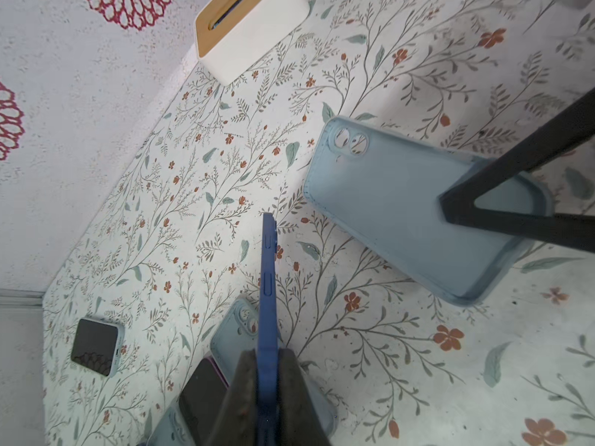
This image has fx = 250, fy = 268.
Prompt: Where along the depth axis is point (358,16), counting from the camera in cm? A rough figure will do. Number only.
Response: 33

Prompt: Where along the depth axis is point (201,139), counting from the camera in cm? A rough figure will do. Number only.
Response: 42

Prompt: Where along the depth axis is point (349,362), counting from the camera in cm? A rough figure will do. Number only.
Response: 23

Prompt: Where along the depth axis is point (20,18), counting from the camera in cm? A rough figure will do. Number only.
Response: 34

